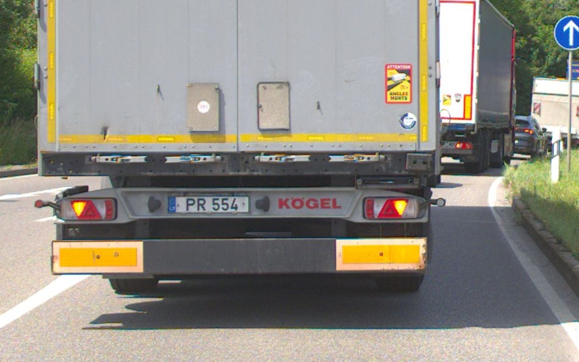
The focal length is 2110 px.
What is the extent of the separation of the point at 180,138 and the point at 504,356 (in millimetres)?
2499

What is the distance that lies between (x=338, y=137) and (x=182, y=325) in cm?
178

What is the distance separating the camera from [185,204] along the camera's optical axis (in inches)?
533

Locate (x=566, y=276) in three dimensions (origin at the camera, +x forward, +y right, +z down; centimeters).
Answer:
(1766, 232, 80)

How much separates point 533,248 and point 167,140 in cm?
830

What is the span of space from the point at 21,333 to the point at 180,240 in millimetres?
1409

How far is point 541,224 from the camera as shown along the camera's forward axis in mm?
24948

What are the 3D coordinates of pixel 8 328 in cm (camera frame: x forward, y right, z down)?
(1385, -182, 95)

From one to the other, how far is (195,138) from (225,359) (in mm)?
1614

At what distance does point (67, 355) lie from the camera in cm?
1265

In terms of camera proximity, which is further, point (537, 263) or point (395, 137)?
point (537, 263)

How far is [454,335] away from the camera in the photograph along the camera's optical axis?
43.9 feet

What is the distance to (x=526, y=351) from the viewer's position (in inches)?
493

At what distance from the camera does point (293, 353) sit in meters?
12.8

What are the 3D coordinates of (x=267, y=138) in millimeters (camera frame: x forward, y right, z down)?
(13182, -139, -265)

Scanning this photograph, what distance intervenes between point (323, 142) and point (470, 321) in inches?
68.9

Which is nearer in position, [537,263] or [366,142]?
[366,142]

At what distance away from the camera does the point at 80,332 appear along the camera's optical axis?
44.7 ft

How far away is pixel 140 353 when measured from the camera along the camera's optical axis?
41.2 feet

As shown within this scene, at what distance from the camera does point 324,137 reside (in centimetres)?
1315
